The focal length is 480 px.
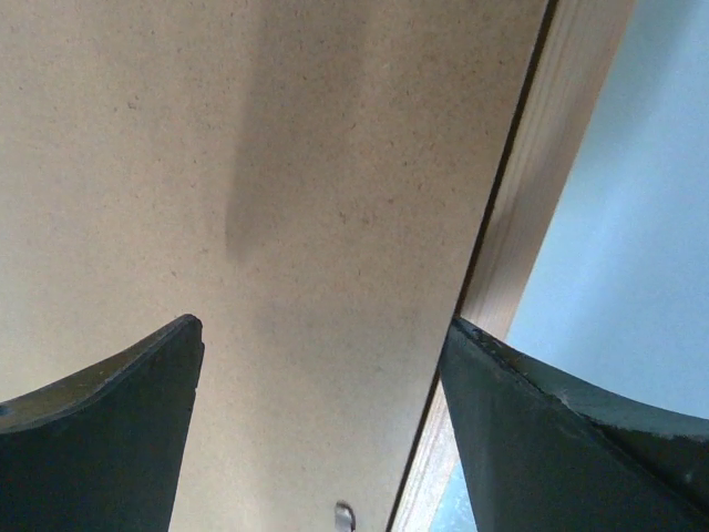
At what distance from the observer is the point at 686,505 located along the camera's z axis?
0.056 m

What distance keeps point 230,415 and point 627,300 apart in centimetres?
16.2

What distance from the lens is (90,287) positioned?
20.8 centimetres

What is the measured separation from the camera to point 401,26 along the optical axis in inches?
4.63

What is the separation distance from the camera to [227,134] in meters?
0.149

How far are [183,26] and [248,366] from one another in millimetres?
125

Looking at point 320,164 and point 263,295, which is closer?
point 320,164

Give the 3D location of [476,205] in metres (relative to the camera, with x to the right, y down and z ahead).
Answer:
(0.033, -0.016, 0.131)

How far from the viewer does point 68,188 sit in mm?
186

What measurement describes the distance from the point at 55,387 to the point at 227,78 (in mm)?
98

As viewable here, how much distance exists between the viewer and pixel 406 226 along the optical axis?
0.140 m

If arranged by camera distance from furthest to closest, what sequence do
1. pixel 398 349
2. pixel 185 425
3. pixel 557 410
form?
pixel 398 349 > pixel 185 425 > pixel 557 410

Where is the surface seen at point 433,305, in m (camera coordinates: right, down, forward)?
(0.024, 0.012, 0.148)

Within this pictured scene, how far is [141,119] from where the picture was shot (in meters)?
0.158

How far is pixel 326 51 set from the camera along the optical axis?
0.127 meters

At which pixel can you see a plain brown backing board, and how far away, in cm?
(177, 144), 15.7 cm

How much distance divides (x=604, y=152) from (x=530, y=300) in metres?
0.053

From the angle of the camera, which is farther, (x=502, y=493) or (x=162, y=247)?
(x=162, y=247)
